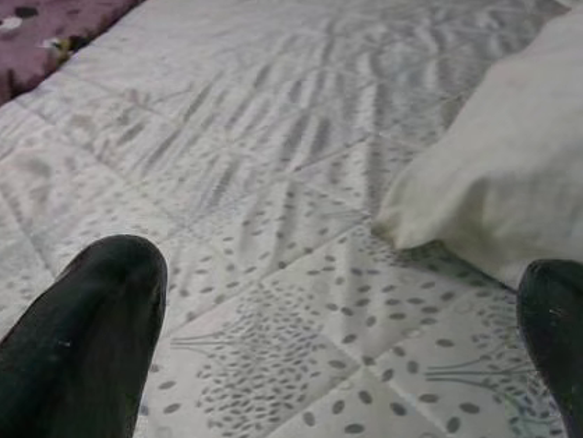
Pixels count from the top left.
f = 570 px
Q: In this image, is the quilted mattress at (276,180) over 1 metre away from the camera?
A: no
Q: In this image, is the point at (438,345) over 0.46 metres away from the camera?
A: no
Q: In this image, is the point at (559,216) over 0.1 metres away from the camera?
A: yes
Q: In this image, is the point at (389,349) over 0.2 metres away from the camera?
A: yes
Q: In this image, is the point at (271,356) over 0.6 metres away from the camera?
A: no
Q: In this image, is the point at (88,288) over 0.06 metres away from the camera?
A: yes
